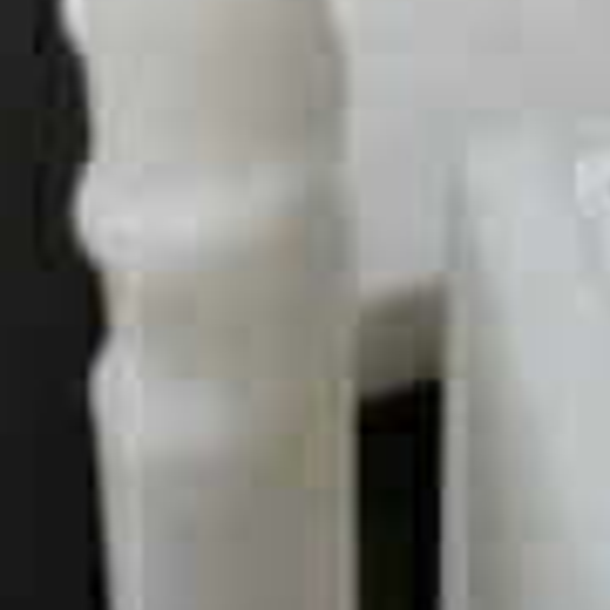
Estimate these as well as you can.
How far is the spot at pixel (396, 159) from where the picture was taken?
Approximately 12.7 cm.
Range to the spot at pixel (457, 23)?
Approximately 13.2 cm.
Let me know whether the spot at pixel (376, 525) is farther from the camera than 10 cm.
Yep.
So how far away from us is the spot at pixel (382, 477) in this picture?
Approximately 15.1 cm.
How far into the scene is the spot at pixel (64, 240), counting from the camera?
Approximately 14.6 cm.
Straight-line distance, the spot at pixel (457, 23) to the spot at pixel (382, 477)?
Approximately 3.9 cm.
